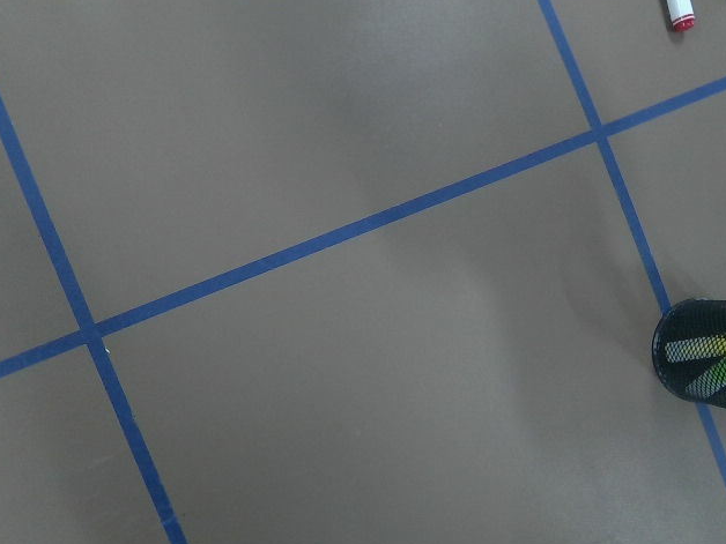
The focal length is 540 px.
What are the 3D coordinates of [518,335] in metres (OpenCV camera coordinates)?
(0.117, 0.048, 0.404)

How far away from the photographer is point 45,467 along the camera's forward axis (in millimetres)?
351

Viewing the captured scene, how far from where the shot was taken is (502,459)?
39.8cm

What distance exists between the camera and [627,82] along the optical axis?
42.5 centimetres

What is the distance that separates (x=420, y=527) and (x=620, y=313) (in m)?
0.222

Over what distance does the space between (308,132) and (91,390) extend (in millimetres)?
231

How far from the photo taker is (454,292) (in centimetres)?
39.7

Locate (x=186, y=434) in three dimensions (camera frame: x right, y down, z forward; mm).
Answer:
(-120, 111, 365)

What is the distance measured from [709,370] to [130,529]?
41.3 centimetres

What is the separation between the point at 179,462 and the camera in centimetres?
36.4

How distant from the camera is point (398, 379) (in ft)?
1.275

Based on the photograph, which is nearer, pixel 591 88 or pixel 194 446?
pixel 194 446

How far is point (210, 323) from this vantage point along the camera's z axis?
37.0cm

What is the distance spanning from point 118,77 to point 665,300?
438mm

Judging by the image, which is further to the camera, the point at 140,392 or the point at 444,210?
the point at 444,210

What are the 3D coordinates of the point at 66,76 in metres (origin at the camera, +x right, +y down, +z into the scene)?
(-0.200, -0.132, 0.361)

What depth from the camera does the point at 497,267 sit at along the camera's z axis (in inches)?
15.86

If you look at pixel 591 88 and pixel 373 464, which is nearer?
pixel 373 464

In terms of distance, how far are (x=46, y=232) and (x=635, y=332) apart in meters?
0.433

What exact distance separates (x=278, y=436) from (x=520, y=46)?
341mm

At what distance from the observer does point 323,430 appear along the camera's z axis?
0.379 metres
